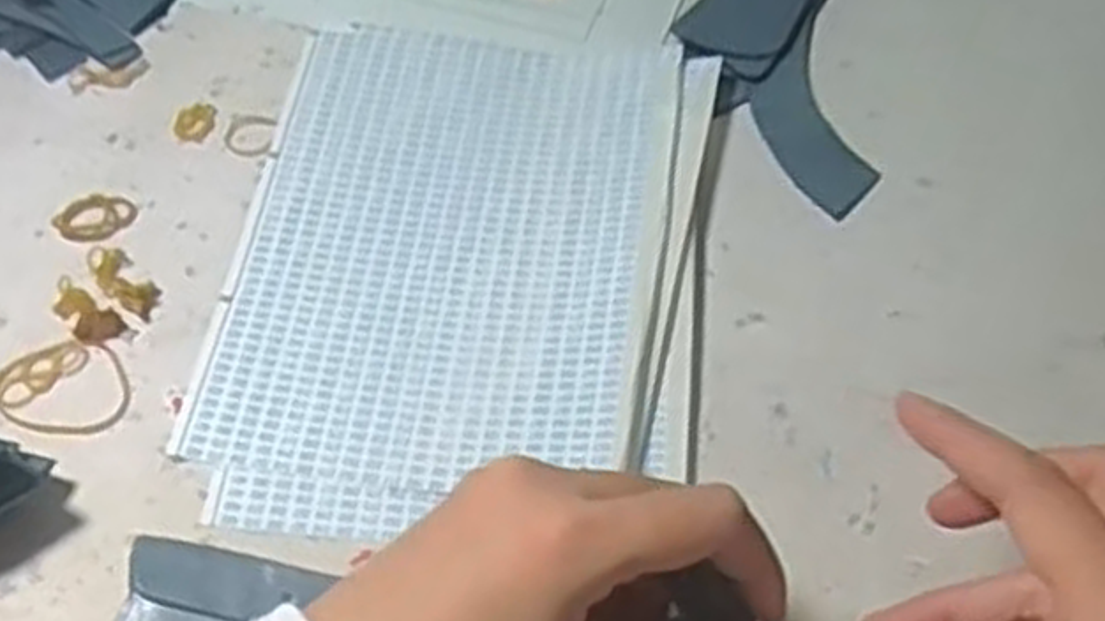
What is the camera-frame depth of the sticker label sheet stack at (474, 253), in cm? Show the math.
Edges: (204, 520), (713, 63)
Physical span across the view ≈ 23.9 cm
Apparent span = sqrt((713 - 204)^2 + (520 - 63)^2) = 684 px
Focal length ≈ 1320 px
Distance = focal length * physical span / apparent span = 1320 * 23.9 / 684 = 46.1 cm
